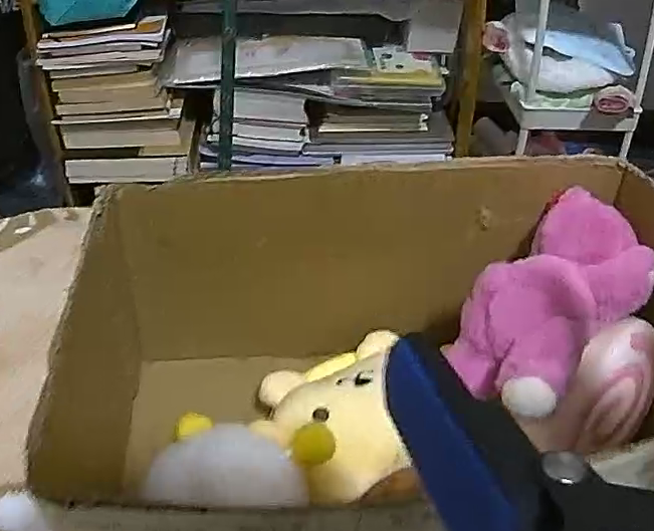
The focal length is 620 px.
Q: How far are the cardboard box at (101, 312) and the spot at (212, 521) from each other? Roughly is fine.
A: ~4 inches
Q: How far are the spot at (465, 176) and the spot at (296, 296) from each other? Roughly is fine.
A: ~4 inches
Q: How far are the spot at (126, 450) and the spot at (383, 343) from each other? Roughly is fine.
A: ~5 inches
Q: How far are the spot at (514, 505) and the spot at (361, 295) from each other? Roughly is fine.
A: ~9 inches
Q: Estimate depth: the cardboard box at (101, 312). Roughly is fine.
A: ~9 inches
Q: ok so the spot at (212, 521) and the spot at (361, 295), which one is further away from the camera in this shot
A: the spot at (361, 295)
